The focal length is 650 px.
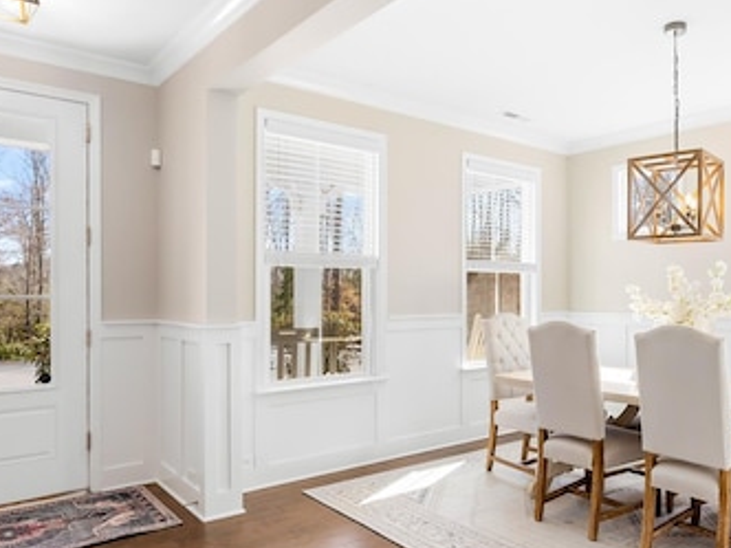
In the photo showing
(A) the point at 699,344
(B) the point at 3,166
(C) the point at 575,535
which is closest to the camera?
(A) the point at 699,344

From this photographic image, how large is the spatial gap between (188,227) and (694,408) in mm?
2868

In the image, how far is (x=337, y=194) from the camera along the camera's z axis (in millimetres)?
4669

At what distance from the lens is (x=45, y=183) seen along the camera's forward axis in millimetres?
4156

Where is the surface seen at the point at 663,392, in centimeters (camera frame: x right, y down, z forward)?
(130, 52, 265)

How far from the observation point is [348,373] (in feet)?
15.5

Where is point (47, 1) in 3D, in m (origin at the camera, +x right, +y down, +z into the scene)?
(-1.49, -1.30, 3.53)

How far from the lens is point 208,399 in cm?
376

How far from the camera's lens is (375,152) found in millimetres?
4798

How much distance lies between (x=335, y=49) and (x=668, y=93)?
91.7 inches

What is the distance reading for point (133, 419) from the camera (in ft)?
14.2

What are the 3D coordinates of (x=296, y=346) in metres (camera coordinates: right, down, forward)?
(-0.43, 0.50, 4.51)

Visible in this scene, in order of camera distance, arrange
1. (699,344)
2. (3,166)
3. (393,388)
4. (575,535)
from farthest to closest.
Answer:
(393,388) > (3,166) > (575,535) > (699,344)

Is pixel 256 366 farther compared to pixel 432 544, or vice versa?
pixel 256 366

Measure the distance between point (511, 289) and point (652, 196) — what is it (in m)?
2.51

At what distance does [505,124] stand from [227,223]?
270cm

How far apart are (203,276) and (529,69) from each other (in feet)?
7.72

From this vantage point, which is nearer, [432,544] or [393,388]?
[432,544]

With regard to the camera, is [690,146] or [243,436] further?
[690,146]

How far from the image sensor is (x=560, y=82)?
4339 millimetres

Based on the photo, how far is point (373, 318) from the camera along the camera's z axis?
4795 mm

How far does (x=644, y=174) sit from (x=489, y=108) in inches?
80.5

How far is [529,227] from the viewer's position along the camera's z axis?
5.79 metres
